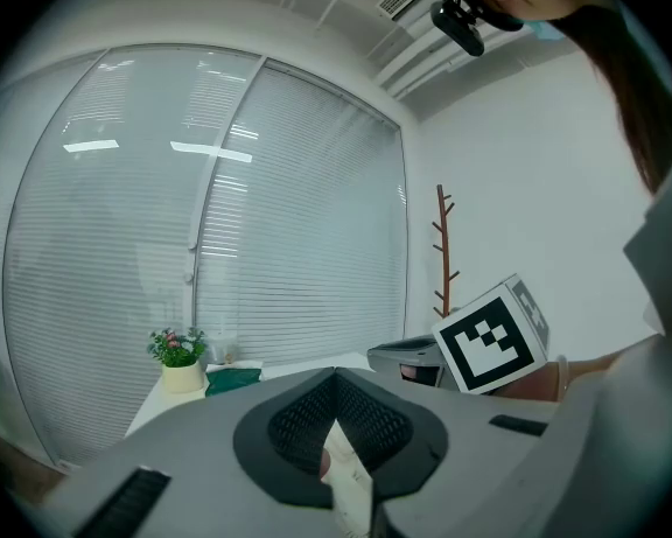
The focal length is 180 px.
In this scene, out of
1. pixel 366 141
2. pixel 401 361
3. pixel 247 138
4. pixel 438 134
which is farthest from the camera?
pixel 438 134

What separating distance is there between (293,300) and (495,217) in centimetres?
121.0

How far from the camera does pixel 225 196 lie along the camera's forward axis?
579mm

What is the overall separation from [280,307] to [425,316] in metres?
0.94

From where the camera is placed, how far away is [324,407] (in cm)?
8.3

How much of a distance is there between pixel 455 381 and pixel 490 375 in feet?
0.08

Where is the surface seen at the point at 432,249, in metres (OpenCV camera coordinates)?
(0.666, -0.143, 1.126)

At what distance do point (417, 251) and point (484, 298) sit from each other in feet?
3.61

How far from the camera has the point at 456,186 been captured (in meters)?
1.02

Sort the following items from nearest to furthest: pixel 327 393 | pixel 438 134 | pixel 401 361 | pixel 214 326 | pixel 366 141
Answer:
pixel 327 393 → pixel 401 361 → pixel 214 326 → pixel 366 141 → pixel 438 134

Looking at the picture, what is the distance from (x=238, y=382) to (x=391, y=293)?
0.86 m

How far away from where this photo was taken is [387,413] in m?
0.06

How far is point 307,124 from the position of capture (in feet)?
2.54

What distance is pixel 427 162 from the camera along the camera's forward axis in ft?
4.01

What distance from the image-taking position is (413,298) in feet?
3.46

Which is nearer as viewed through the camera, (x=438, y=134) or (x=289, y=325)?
(x=289, y=325)

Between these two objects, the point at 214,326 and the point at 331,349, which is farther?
the point at 331,349

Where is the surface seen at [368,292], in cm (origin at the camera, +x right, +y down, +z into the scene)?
(16.7, 12.1, 89.9)

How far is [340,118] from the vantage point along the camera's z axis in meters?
0.89

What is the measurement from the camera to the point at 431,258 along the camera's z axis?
1122 mm

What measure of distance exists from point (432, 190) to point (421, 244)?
0.44 m

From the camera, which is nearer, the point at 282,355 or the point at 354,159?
the point at 282,355

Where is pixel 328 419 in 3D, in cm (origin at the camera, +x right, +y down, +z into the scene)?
(-0.5, 9.0, 8.5)
